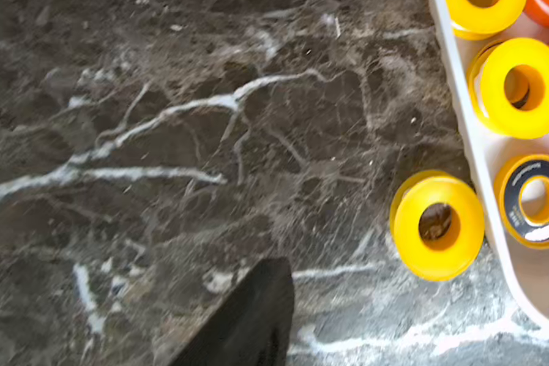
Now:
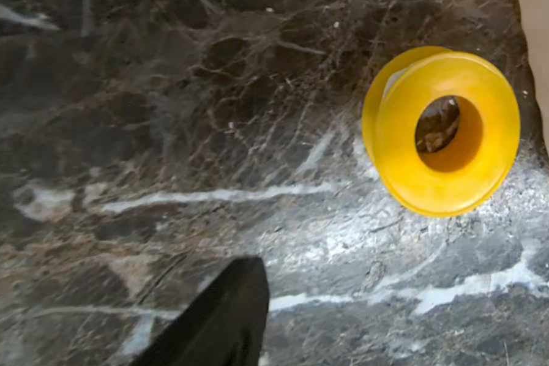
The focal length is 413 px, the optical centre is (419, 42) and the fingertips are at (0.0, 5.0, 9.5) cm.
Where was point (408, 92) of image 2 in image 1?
[413, 202]
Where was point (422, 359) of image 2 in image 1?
out of view
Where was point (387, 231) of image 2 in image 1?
[410, 294]
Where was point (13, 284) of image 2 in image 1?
[201, 330]
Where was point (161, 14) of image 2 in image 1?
[276, 168]
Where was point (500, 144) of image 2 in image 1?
[473, 231]
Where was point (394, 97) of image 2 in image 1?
[405, 206]
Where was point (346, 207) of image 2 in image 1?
[383, 279]
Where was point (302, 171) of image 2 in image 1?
[355, 255]
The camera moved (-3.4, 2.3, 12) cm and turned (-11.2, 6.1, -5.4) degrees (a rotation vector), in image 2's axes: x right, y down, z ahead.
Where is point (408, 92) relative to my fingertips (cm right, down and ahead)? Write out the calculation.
Same point in image 1: (413, 202)
Lens distortion: small
With the camera's turn undone = (413, 202) rotated by (11.2, -6.1, 5.4) degrees = (359, 112)
Disparity in x = 359 - 408 = -49 px
Pixels from centre = 359 - 419 = -60 px
Depth = (focal length × move right - pixels from centre × move ahead) / disparity = (413 × (-3.4) - (-60) × 12) / (-49) = (-1404.2 - (-720)) / (-49) = -684.2 / (-49) = 14.0 cm
Right of the camera = (x - centre x) × depth / focal length = (408 - 419) × 14.0 / 413 = -0.4 cm
Down from the camera = (y - centre y) × depth / focal length = (92 - 42) × 14.0 / 413 = 1.7 cm
From the fingertips = (right, down, depth) - fingertips = (-0.4, 1.7, 14.0) - (0.0, 5.0, 9.5) = (-0.4, -3.3, 4.5) cm
If I closed now, would that point be between the fingertips? no
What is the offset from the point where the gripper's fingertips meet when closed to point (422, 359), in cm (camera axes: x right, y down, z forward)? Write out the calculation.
Same point in image 1: out of view, so can't triangulate
Depth by eye ≈ 18.1 cm
Right of the camera ≈ 0.1 cm
Down from the camera ≈ 13.1 cm
From the fingertips = (right, down, depth) - fingertips = (0.1, 13.1, 18.1) - (0.0, 5.0, 9.5) = (0.1, 8.1, 8.6) cm
If I closed now, would that point be between the fingertips? no
